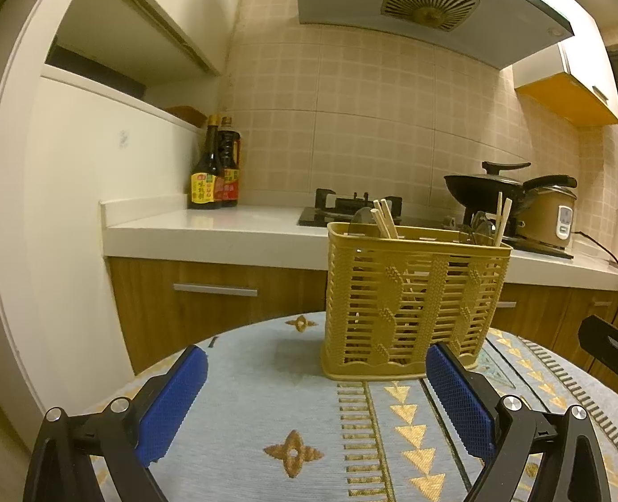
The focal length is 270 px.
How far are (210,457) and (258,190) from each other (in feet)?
2.868

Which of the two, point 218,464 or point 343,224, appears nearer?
point 218,464

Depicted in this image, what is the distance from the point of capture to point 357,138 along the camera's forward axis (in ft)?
2.952

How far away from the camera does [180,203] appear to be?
673 mm

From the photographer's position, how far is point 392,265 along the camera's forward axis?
0.217 metres

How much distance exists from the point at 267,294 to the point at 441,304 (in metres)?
0.256

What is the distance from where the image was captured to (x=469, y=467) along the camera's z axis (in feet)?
0.429

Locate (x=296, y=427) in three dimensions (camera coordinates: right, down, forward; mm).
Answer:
(-11, 141, 187)

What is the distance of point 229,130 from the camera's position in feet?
2.538

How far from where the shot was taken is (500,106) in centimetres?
84.1

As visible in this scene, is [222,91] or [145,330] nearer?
[145,330]

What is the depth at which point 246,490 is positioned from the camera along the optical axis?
0.410 feet

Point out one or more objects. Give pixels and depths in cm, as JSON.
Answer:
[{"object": "patterned tablecloth", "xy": [273, 421], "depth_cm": 19.2}, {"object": "yellow slatted utensil basket", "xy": [411, 305], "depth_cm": 22.7}]

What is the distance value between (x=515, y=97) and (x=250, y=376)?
1408 millimetres

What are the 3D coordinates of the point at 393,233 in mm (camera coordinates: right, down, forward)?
(68, -15, 216)

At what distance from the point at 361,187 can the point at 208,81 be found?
2.272 feet

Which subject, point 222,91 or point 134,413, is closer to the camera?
point 134,413

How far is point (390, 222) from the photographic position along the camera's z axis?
21.1 cm
